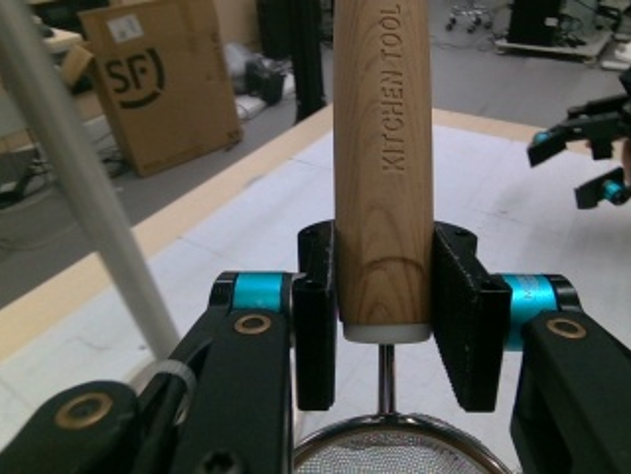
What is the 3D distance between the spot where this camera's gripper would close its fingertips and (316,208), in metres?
0.396

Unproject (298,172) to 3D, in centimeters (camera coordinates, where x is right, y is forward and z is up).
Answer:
(-2.1, 57.3, 8.5)

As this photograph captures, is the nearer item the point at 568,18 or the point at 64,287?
the point at 64,287

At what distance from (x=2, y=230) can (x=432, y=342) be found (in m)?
1.815

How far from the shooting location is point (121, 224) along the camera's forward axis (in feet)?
0.658

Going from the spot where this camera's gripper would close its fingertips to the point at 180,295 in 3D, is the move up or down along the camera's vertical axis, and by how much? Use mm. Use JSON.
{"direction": "down", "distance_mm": 47}

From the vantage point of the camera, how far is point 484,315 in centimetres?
6.8

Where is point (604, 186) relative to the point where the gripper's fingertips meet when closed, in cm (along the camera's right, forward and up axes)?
(21.5, 21.5, 4.8)

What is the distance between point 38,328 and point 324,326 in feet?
1.364

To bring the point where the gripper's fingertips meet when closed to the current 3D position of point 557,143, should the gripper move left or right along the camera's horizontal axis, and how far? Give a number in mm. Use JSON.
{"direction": "right", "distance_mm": 216}

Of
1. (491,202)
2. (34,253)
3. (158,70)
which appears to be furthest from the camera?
(158,70)

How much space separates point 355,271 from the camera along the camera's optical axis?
8.5 cm

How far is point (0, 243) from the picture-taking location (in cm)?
158.5

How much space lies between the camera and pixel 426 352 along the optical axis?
0.335 m

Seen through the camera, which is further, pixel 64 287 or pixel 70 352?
pixel 64 287

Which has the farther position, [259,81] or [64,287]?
[259,81]

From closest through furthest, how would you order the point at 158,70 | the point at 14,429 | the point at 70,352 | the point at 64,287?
the point at 14,429, the point at 70,352, the point at 64,287, the point at 158,70

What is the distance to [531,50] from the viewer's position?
2.798m

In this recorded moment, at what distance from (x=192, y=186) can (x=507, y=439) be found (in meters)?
1.693

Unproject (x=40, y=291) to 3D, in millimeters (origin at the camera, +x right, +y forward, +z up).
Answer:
(-272, 439, -54)

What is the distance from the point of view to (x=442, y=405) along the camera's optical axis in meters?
0.298

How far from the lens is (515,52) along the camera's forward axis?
2.897 meters

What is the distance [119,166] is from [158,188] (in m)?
0.324

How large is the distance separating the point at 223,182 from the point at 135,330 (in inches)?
10.35

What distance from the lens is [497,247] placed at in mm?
423

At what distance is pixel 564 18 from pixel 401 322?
10.907 feet

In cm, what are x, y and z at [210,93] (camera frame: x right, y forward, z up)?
(-46.0, 191.0, 62.9)
